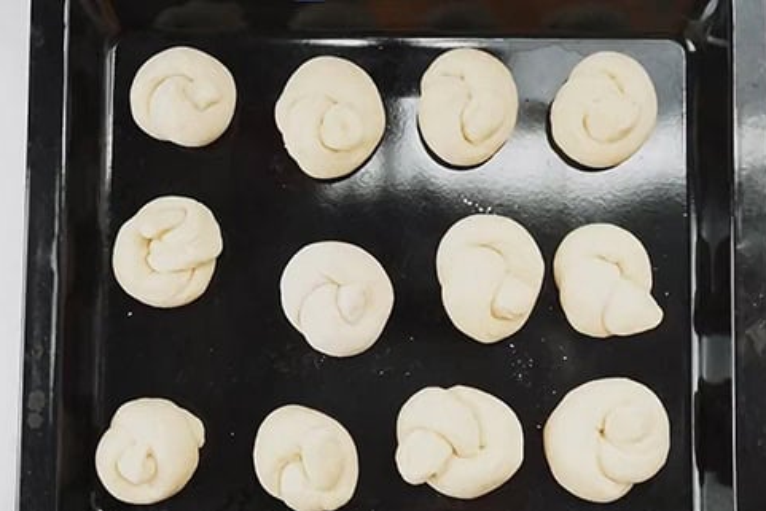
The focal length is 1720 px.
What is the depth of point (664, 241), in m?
0.93
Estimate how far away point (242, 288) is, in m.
0.94
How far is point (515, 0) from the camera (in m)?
0.91
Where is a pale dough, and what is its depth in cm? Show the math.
Location: (489, 276)
Edges: (486, 215), (492, 341)
Size in pixels = √((492 − 486)² + (341 − 215)²) = 126 px
True size ≈ 6.7 cm
Distance from the camera = focal length × true size / size in pixels = 1720 × 6.7 / 126 = 91.5 cm
